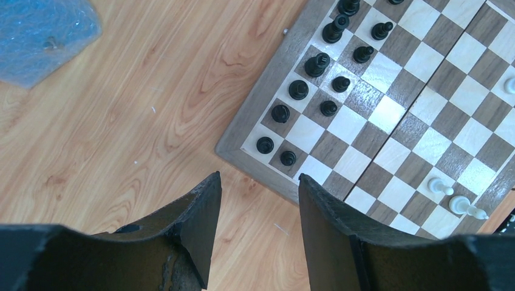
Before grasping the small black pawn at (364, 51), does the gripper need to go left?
no
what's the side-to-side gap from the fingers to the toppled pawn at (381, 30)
11.2 cm to the right
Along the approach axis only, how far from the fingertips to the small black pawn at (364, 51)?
14.0 cm
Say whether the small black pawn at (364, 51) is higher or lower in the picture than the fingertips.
higher
